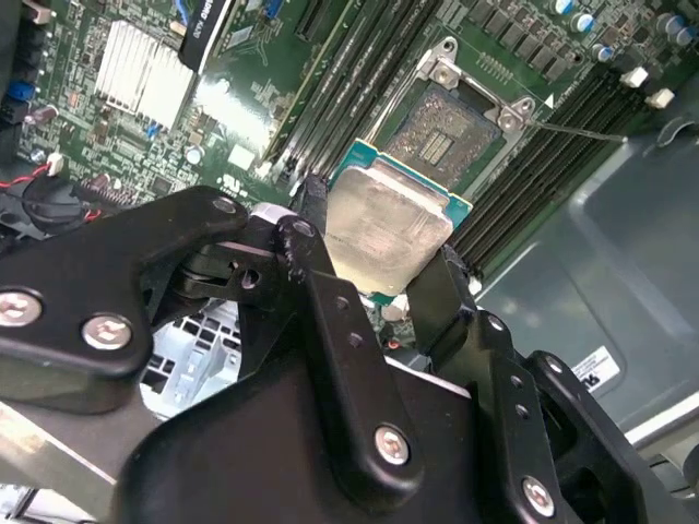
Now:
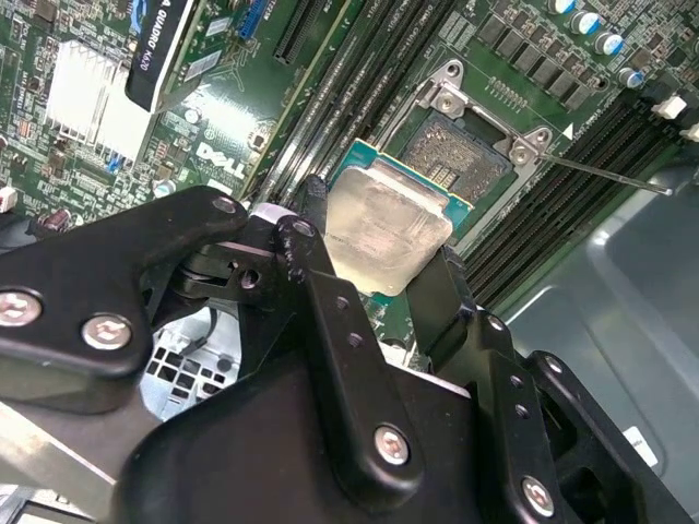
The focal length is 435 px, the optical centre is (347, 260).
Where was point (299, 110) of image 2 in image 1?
[316, 81]
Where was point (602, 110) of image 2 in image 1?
[578, 82]
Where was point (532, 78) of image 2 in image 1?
[517, 52]
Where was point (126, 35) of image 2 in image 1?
[167, 16]
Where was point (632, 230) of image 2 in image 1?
[609, 191]
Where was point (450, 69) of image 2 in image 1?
[446, 45]
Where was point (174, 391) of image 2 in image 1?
[198, 343]
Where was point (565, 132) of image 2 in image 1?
[546, 102]
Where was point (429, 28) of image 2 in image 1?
[428, 10]
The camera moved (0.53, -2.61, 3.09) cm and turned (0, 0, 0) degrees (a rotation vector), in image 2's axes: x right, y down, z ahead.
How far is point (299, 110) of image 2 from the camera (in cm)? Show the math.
Match in image 1: (316, 81)
Lens distortion: small
Without the rotation = (316, 81) rotated by (0, 0, 0) degrees = (316, 81)
Disparity in y = 81 - 110 = -29 px
Pixels from centre = 81 - 260 = -179 px
Depth = (focal length * move down - pixels from centre * move ahead) / disparity = (435 * (-2.61) - (-179) * 3.09) / (-29) = (-1135.35 - (-553.11)) / (-29) = -582.24 / (-29) = 20.1 cm
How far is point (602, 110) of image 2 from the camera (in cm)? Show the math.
Match in image 1: (578, 82)
Lens distortion: small
Without the rotation = (578, 82) rotated by (0, 0, 0) degrees = (578, 82)
Disparity in y = 82 - 110 = -28 px
Pixels from centre = 82 - 260 = -178 px
Depth = (focal length * move down - pixels from centre * move ahead) / disparity = (435 * (-2.61) - (-178) * 3.09) / (-28) = (-1135.35 - (-550.02)) / (-28) = -585.33 / (-28) = 20.9 cm
